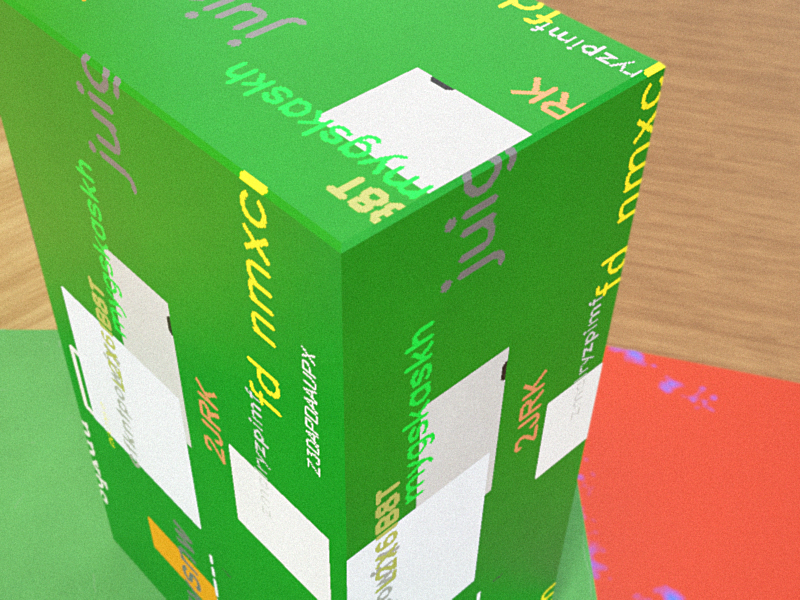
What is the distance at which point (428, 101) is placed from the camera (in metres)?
0.16

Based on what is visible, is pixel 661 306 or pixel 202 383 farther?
pixel 661 306

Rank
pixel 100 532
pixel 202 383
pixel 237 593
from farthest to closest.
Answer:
pixel 100 532 → pixel 237 593 → pixel 202 383

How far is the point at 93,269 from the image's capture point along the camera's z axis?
20.8 centimetres

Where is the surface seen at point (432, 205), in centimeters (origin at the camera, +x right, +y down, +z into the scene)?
(0.4, -1.2, 14.4)

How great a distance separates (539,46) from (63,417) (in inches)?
8.44

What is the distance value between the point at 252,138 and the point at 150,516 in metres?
0.14

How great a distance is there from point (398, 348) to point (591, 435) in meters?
0.51

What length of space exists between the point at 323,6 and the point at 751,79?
2233 millimetres

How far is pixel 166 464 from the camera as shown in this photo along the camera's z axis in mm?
231

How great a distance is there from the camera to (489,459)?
20.0 cm

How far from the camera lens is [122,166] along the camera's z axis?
174 mm

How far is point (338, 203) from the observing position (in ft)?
0.47

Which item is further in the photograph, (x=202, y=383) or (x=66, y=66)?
(x=202, y=383)

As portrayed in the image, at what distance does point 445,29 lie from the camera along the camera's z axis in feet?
0.57

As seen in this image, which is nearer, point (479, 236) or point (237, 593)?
point (479, 236)

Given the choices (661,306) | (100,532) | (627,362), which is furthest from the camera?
(661,306)

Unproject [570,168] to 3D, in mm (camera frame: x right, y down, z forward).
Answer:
(25, -19, 165)

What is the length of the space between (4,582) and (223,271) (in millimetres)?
167

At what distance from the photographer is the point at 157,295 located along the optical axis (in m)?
0.19

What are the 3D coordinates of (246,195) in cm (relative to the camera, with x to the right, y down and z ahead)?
(-2.0, -1.4, 14.7)

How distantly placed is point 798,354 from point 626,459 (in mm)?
1157

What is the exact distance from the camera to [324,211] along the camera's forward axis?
141 mm
